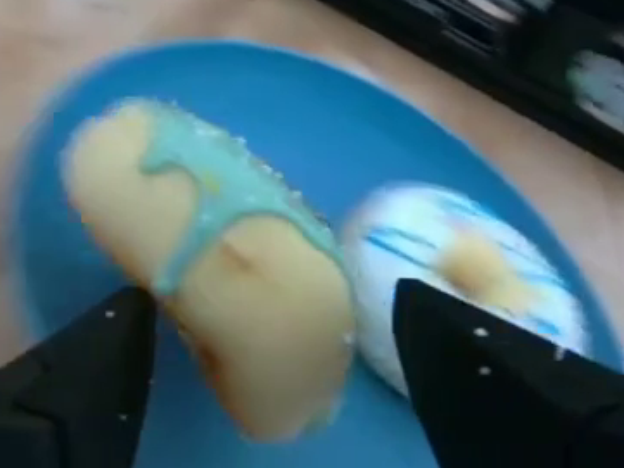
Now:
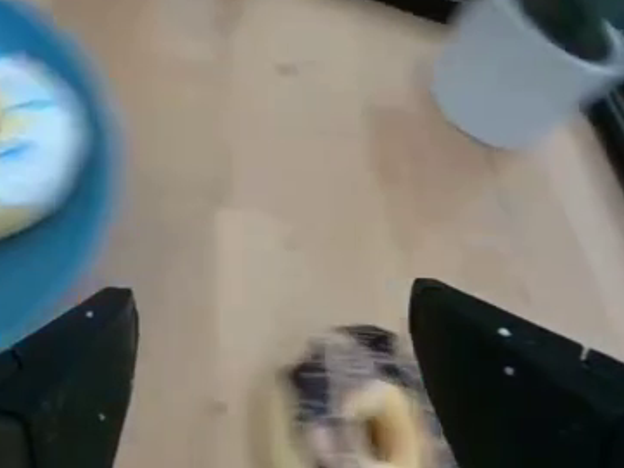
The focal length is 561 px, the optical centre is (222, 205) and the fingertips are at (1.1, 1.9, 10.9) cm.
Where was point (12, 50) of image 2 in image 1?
[493, 215]
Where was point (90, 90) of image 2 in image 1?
[579, 281]
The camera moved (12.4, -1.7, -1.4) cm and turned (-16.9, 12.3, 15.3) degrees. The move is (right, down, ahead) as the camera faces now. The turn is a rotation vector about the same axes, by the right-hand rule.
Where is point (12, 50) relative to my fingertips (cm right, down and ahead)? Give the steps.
In image 1: (493, 215)
Lens distortion: small
Corrected for the turn = (493, 215) rotated by (16.9, -12.3, -15.3) degrees = (339, -4)
Shift in x = 339 - 12 = 327 px
Pixels from centre = 339 - 222 = 117 px
Depth = (focal length * move right - pixels from centre * move ahead) / shift = (561 * 12.4 - 117 * (-1.4)) / 327 = (6956.4 - (-163.8)) / 327 = 7120.2 / 327 = 21.8 cm
Right of the camera = (x - centre x) * depth / focal length = (12 - 222) * 21.8 / 561 = -8.2 cm
Down from the camera = (y - centre y) * depth / focal length = (50 - 205) * 21.8 / 561 = -6.0 cm
Offset = (right, down, depth) - fingertips = (-8.2, -6.0, 21.8) - (1.1, 1.9, 10.9) = (-9.3, -7.9, 10.9) cm
Between the fingers? no
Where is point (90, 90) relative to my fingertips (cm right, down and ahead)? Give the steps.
In image 1: (579, 281)
Lens distortion: small
Corrected for the turn = (579, 281) rotated by (16.9, -12.3, -15.3) degrees = (421, 42)
Shift in x = 421 - 90 = 331 px
Pixels from centre = 421 - 222 = 199 px
Depth = (focal length * move right - pixels from centre * move ahead) / shift = (561 * 12.4 - 199 * (-1.4)) / 331 = (6956.4 - (-278.6)) / 331 = 7235 / 331 = 21.9 cm
Right of the camera = (x - centre x) * depth / focal length = (90 - 222) * 21.9 / 561 = -5.2 cm
Down from the camera = (y - centre y) * depth / focal length = (90 - 205) * 21.9 / 561 = -4.5 cm
Offset = (right, down, depth) - fingertips = (-5.2, -4.5, 21.9) - (1.1, 1.9, 10.9) = (-6.3, -6.4, 11.0) cm
Between the fingers? no
